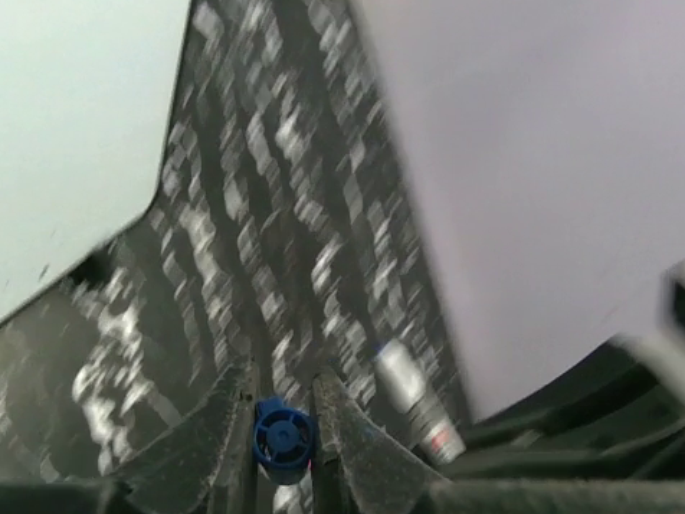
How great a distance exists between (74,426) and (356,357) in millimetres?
323

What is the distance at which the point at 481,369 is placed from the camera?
84.6 centimetres

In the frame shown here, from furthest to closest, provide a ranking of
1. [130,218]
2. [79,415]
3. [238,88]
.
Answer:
[238,88] → [130,218] → [79,415]

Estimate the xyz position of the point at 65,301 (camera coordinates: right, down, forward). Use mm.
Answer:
(-185, 30, 401)

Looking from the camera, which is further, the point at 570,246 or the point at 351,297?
the point at 570,246

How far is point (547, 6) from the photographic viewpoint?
0.795 m

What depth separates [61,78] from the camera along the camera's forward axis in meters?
0.278

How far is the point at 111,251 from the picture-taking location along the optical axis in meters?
0.443

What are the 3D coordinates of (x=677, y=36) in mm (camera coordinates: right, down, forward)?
(362, -238, 718)

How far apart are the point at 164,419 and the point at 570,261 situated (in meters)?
0.544

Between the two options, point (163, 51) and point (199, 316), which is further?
point (199, 316)

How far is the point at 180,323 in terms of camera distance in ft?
1.554

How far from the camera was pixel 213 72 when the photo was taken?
1.966 feet

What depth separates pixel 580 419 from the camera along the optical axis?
0.313 metres

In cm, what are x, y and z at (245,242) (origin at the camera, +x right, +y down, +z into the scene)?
(-8.9, -1.2, 56.1)

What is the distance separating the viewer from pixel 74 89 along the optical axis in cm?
29.2

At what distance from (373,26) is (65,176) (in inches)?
27.19

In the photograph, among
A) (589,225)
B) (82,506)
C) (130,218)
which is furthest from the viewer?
(589,225)

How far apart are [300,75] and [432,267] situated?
302 millimetres

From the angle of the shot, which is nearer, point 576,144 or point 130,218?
point 130,218

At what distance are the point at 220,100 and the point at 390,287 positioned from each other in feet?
0.952

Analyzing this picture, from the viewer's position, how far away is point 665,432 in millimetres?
288

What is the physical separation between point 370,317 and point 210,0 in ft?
1.201
